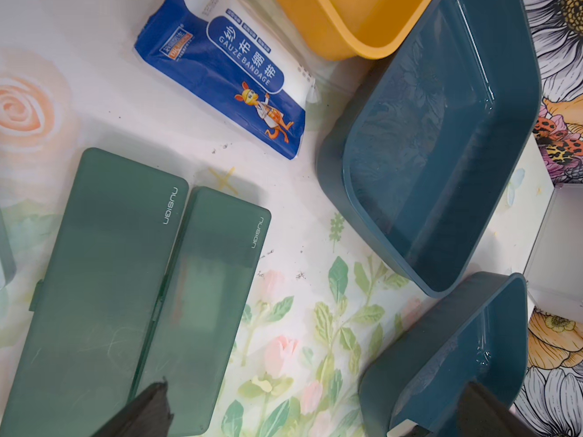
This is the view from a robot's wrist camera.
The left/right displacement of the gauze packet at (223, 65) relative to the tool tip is 7.1 cm left.
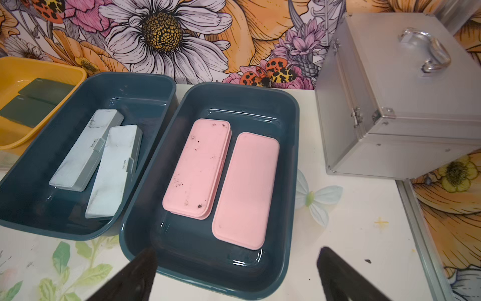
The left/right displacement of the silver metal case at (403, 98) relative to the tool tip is 21.9 cm right.
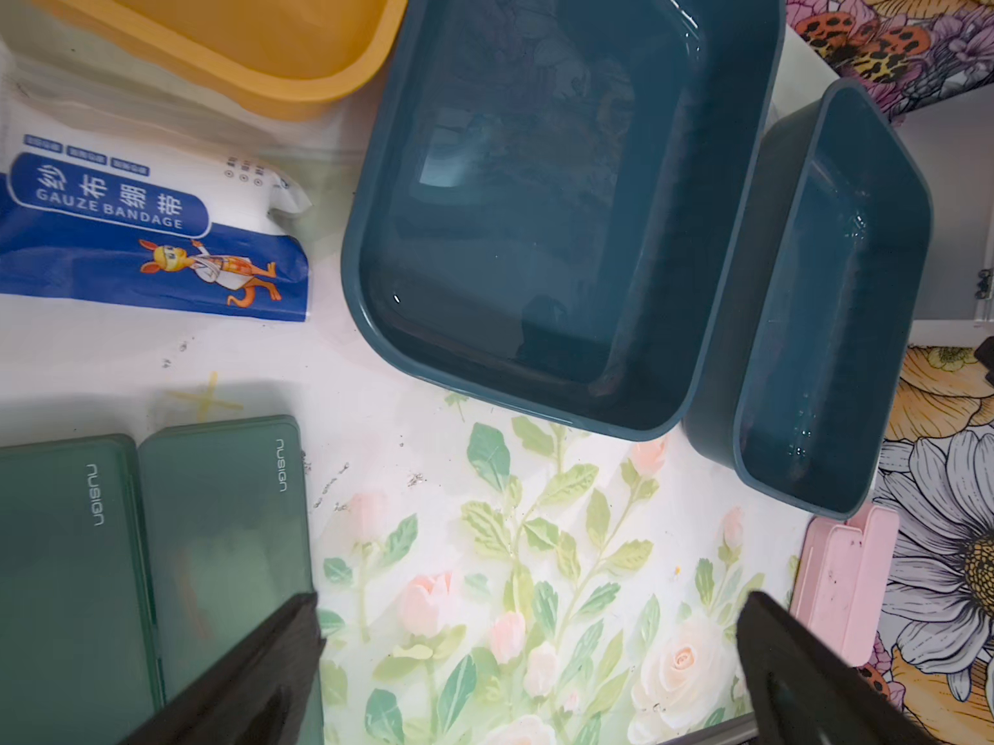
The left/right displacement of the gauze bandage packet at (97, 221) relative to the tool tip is 18.5 cm left.
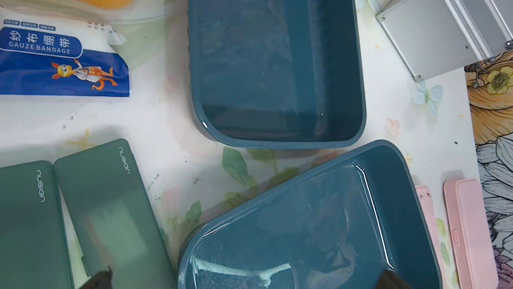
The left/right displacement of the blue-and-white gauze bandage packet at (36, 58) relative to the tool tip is 19.6 cm left.
